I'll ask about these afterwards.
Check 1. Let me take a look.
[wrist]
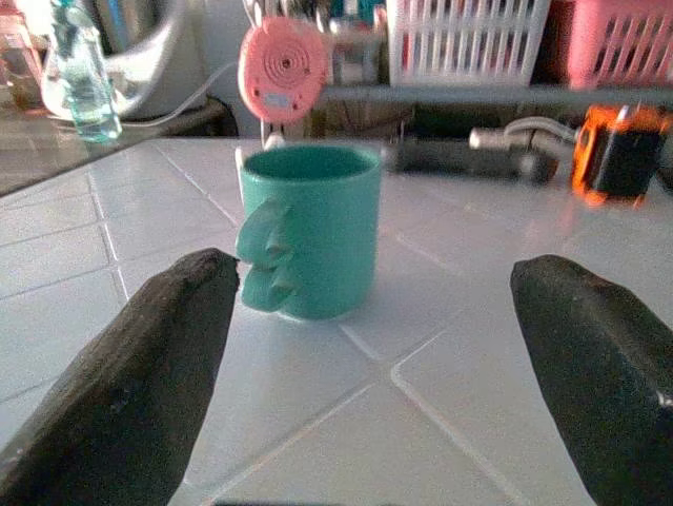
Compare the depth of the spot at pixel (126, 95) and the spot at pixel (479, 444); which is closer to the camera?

spot at pixel (479, 444)

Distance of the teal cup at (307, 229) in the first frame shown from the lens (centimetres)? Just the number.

22.3

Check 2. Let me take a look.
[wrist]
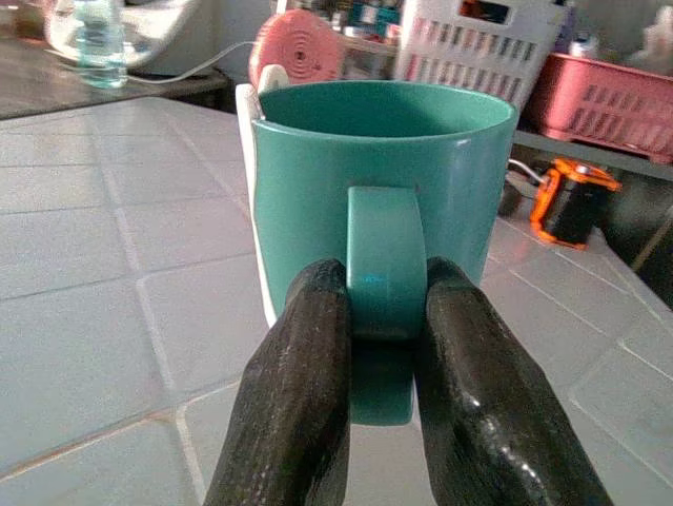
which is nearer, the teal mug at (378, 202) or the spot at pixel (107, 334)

teal mug at (378, 202)

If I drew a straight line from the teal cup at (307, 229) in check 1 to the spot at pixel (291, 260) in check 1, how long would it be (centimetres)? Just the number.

2.2

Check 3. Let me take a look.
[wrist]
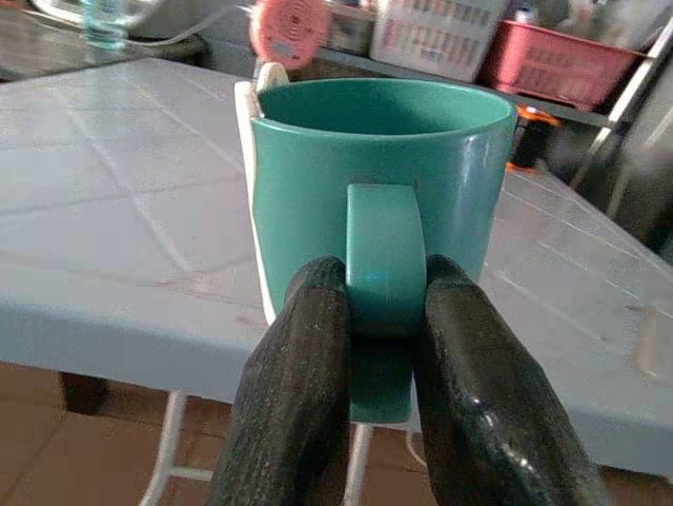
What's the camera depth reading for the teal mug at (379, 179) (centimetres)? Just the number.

10.0

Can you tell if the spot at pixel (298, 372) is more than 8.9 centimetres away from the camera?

No

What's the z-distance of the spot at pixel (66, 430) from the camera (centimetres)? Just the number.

88.4

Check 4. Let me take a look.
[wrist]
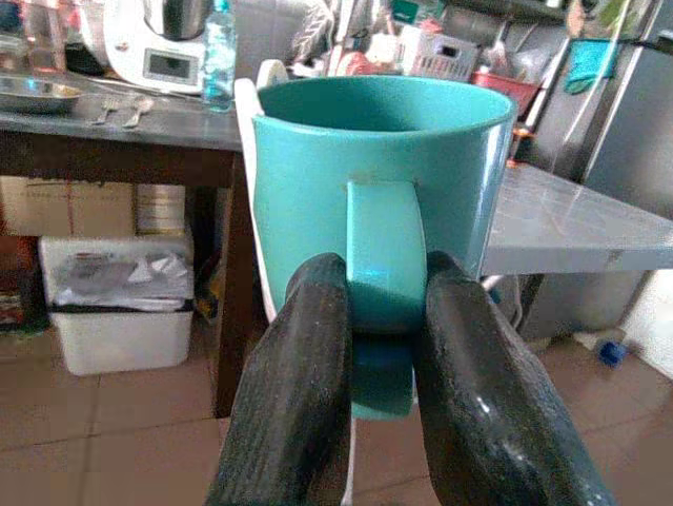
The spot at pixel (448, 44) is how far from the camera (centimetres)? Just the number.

116.3

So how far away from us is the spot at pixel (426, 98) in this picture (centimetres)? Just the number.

17.1

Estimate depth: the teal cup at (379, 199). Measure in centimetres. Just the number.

9.0

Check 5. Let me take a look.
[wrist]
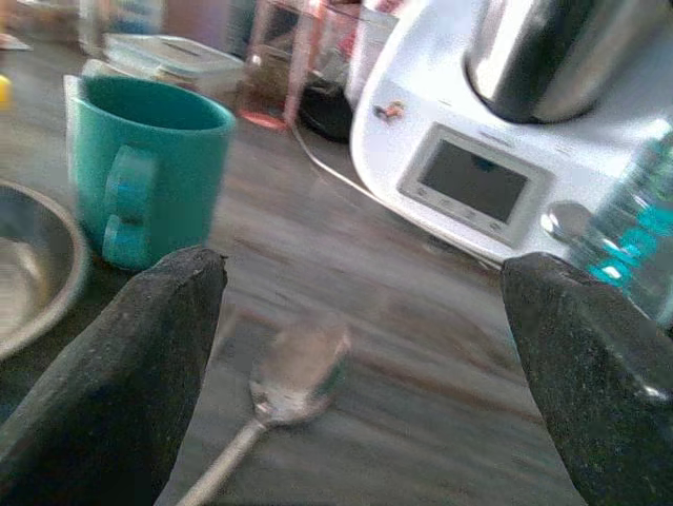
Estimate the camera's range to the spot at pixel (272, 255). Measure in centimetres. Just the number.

30.6

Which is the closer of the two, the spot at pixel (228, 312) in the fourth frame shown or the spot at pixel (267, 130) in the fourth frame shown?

spot at pixel (267, 130) in the fourth frame shown

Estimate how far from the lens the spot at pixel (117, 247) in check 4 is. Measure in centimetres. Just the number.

119.5

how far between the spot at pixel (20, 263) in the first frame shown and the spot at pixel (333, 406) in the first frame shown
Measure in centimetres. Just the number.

28.5

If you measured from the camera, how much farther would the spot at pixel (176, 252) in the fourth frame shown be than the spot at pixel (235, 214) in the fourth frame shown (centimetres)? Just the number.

40.6

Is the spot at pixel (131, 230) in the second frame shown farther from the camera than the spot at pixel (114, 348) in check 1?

Yes

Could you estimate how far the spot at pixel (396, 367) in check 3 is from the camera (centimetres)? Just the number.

8.5

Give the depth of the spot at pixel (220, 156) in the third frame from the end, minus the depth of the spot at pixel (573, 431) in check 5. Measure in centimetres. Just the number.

35.9

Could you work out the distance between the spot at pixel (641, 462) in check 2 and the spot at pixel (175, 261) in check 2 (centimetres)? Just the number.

30.8

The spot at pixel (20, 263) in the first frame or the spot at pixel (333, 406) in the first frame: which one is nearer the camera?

spot at pixel (333, 406) in the first frame

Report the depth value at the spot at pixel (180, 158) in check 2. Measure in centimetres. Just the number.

50.2

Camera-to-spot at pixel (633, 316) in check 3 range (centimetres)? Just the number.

33.2

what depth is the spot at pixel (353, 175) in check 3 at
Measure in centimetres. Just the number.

10.0

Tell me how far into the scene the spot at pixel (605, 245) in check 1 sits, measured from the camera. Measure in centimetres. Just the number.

36.5

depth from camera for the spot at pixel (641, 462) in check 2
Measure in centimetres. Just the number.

23.2

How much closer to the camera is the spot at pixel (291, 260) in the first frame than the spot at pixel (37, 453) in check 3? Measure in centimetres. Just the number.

60.1

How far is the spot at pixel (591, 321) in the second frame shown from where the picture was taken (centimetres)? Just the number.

36.6

